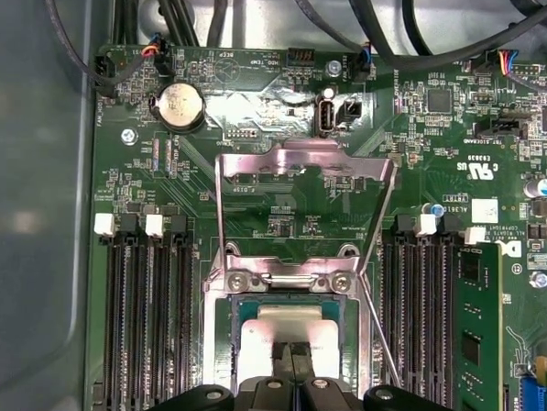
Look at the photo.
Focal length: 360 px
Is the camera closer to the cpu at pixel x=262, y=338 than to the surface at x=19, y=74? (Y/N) N
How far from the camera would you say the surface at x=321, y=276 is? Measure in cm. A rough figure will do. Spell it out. Sixteen centimetres
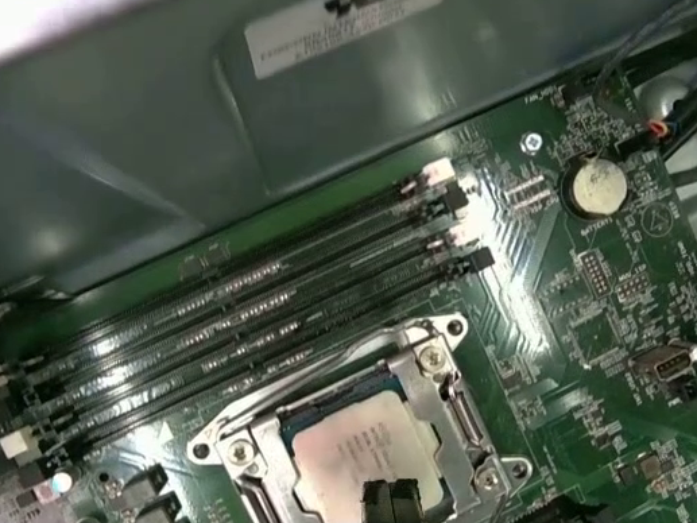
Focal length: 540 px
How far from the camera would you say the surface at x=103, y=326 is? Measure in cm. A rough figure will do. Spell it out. Seventeen centimetres
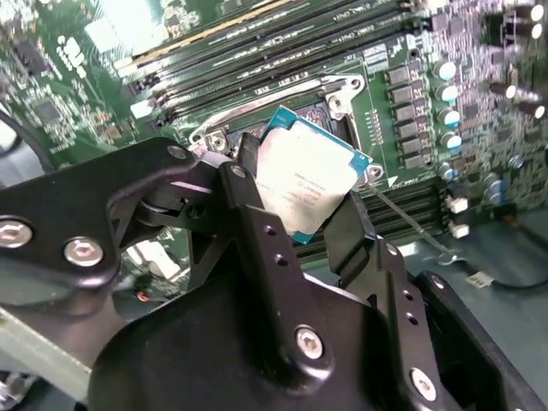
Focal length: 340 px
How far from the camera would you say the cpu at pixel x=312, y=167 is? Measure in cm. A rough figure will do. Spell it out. Fifteen centimetres
